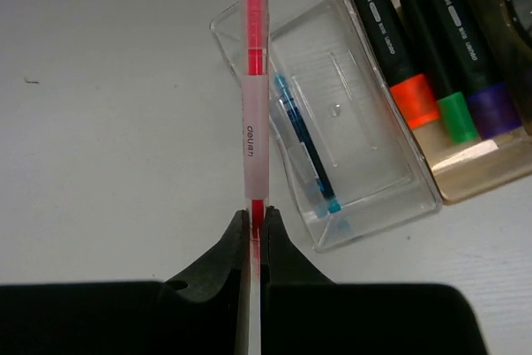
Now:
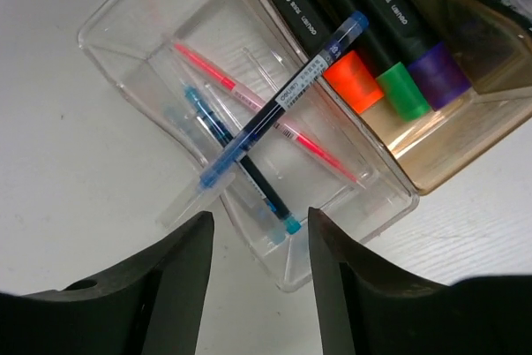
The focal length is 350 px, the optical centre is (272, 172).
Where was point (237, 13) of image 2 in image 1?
[333, 23]
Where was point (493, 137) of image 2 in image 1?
[521, 171]
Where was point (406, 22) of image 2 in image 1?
[475, 59]
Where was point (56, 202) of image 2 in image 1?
[156, 142]
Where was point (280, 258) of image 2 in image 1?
[319, 228]
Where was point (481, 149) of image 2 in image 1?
[507, 179]
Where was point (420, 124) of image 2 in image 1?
[466, 149]
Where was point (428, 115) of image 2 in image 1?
[474, 142]
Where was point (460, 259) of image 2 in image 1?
[475, 276]
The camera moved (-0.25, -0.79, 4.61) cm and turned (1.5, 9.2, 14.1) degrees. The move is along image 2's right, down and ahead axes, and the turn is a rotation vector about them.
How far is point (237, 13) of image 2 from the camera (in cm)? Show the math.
In image 1: (333, 23)
Lens distortion: small
With the camera's turn undone = (333, 23) rotated by (-1.5, -9.2, -14.1) degrees = (240, 31)
Disparity in y = 31 - 13 = 18 px
Pixels from centre = 31 - 172 = -141 px
Depth = (focal length × move down - pixels from centre × move ahead) / disparity = (350 × (-0.79) - (-141) × 4.61) / 18 = (-276.5 - (-650.01)) / 18 = 373.51 / 18 = 20.8 cm
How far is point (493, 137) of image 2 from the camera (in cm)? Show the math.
In image 1: (521, 171)
Lens distortion: small
With the camera's turn undone = (521, 171) rotated by (-1.5, -9.2, -14.1) degrees = (439, 131)
Disparity in x = 439 - 493 = -54 px
Pixels from centre = 439 - 272 = 167 px
Depth = (focal length × move right - pixels from centre × move ahead) / disparity = (350 × (-0.25) - 167 × 4.61) / (-54) = (-87.5 - 769.87) / (-54) = -857.37 / (-54) = 15.9 cm
